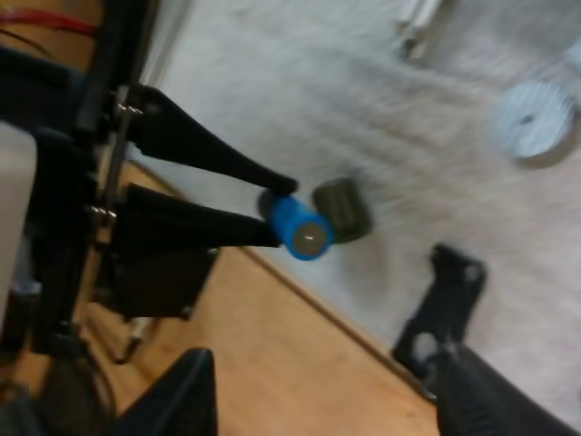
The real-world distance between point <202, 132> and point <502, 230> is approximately 9.4 inches.
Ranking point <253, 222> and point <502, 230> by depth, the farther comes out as point <502, 230>.
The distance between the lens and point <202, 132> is 8.8 inches.
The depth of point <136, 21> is 8.6 inches.
